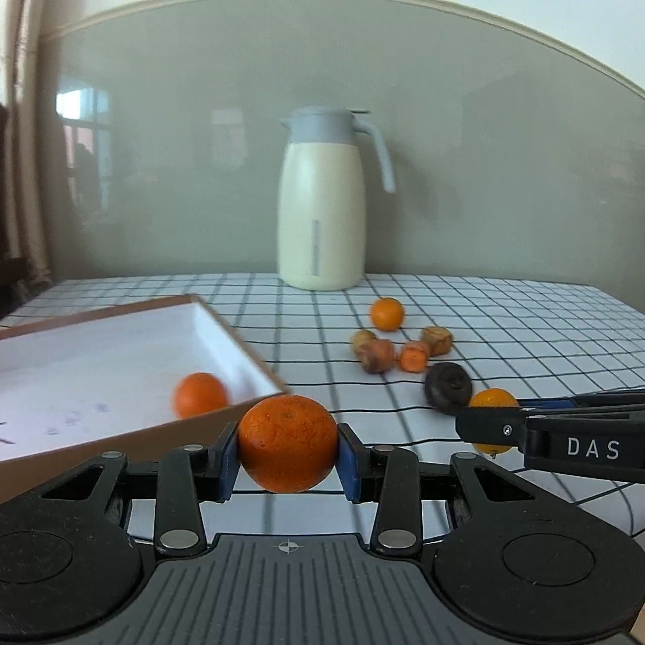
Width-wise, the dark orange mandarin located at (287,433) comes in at thirty-five millimetres.
